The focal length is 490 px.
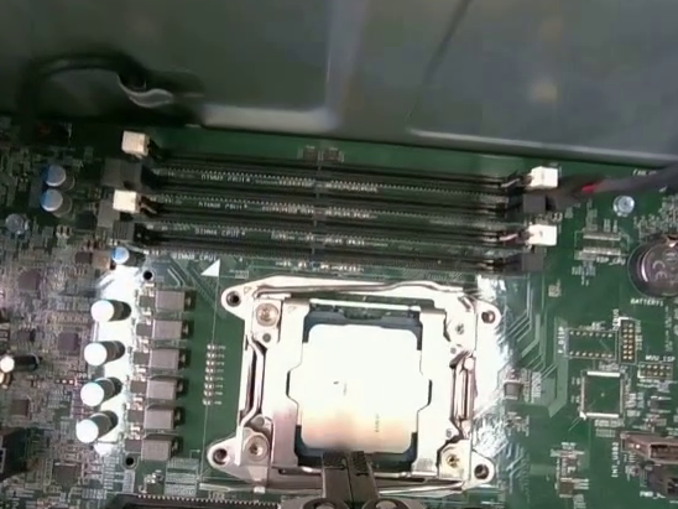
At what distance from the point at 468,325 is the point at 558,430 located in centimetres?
5.3

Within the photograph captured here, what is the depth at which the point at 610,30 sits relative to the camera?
114 millimetres

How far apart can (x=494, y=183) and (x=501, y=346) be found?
0.199 feet

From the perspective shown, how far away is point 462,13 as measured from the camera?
111 millimetres

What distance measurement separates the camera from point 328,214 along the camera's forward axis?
7.18 inches

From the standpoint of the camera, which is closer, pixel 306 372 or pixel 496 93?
pixel 496 93

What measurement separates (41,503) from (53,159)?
12.4cm

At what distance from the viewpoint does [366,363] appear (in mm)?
170

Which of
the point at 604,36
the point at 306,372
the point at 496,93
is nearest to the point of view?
the point at 604,36

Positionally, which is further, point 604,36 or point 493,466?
point 493,466

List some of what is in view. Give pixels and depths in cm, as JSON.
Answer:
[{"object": "case wall", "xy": [423, 50], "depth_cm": 12.8}, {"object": "silver cpu cover", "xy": [355, 299], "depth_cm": 17.7}]

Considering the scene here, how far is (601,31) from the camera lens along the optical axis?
0.12 m

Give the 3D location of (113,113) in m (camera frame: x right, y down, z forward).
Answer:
(-0.083, -0.052, 0.178)

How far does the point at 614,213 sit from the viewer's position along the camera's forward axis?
192 millimetres

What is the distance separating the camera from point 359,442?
0.548ft

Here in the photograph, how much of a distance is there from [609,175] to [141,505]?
21.2 cm

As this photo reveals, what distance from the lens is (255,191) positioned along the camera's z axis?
0.594ft

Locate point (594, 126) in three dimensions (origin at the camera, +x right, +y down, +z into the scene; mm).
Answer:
(86, -43, 167)
